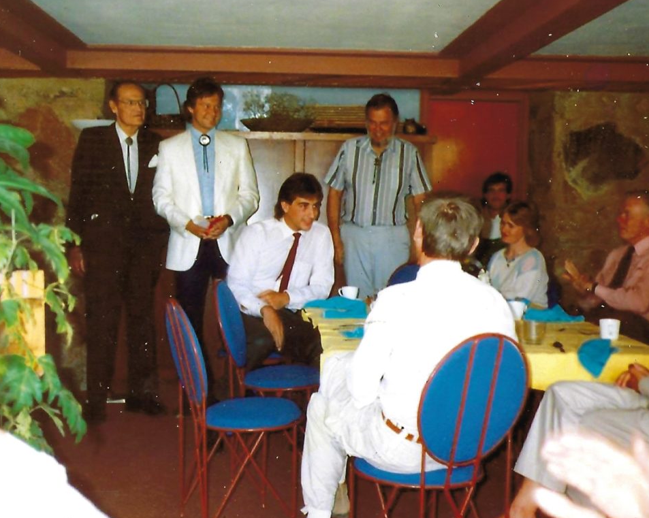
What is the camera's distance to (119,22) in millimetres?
4008

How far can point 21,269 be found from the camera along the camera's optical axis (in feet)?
7.71

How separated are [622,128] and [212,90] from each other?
3.32 meters

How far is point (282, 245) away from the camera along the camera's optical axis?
368 centimetres

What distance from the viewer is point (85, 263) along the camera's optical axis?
3.98 meters

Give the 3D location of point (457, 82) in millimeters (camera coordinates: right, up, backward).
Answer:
(928, 1233, -4986)

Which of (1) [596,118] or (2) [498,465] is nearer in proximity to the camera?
(2) [498,465]

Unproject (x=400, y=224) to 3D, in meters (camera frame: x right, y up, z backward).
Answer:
(0.49, 0.22, -4.63)

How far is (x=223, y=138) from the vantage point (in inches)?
159

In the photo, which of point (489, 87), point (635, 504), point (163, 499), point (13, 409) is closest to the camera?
point (635, 504)

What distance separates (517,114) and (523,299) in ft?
10.2

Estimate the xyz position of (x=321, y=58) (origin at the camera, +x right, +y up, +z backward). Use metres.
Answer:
(-0.02, 1.32, -4.72)

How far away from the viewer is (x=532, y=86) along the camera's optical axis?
5.26 metres

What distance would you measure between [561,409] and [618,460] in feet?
4.25

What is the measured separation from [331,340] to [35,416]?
2.42 meters

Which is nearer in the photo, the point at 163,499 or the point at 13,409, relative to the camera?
the point at 13,409

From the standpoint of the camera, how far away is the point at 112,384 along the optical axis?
458 cm

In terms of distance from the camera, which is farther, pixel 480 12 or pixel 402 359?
pixel 480 12

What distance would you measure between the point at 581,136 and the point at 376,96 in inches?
81.3

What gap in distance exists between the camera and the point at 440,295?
2028mm

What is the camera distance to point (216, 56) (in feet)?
15.3

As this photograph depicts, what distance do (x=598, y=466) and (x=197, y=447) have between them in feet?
5.92

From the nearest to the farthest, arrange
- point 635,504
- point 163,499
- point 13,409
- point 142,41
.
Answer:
point 635,504, point 13,409, point 163,499, point 142,41
